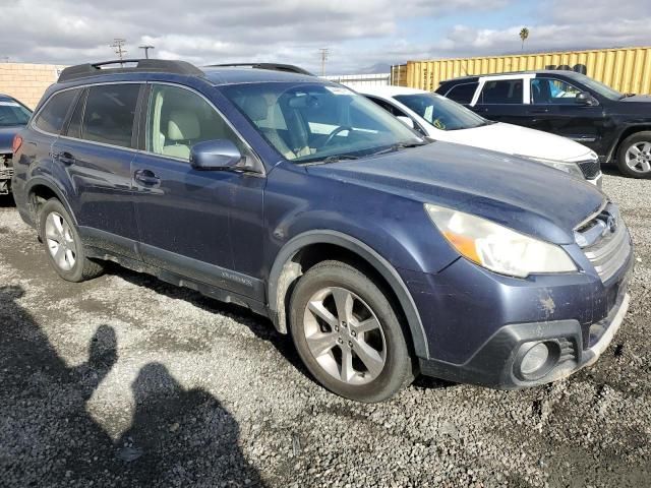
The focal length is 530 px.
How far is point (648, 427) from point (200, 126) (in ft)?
9.86

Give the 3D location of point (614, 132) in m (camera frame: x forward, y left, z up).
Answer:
(8.66, -4.76, 1.83)

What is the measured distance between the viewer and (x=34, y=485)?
2.33 meters

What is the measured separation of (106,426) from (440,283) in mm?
1862

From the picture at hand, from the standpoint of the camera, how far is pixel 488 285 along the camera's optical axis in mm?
2229

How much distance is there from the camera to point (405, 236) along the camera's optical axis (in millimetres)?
2400

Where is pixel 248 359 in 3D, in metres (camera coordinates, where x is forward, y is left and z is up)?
(3.36, 0.49, -0.74)

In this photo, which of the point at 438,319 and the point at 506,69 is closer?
the point at 438,319

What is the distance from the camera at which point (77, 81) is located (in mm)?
4434

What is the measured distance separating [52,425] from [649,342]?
357 cm

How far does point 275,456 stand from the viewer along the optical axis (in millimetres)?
2484

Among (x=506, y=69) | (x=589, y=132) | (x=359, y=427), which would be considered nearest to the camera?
(x=359, y=427)

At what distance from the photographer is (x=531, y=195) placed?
2672mm

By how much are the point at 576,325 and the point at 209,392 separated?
77.2 inches

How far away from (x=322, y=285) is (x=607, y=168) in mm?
9169

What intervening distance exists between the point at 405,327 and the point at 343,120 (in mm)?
1710

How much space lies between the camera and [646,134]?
8492mm

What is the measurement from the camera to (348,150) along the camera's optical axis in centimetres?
327

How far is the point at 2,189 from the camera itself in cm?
734

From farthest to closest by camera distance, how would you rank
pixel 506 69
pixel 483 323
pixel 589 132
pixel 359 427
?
1. pixel 506 69
2. pixel 589 132
3. pixel 359 427
4. pixel 483 323

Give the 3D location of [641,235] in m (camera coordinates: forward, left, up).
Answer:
(5.59, -3.36, 0.09)

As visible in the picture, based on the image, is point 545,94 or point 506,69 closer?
point 545,94

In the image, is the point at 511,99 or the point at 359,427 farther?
the point at 511,99
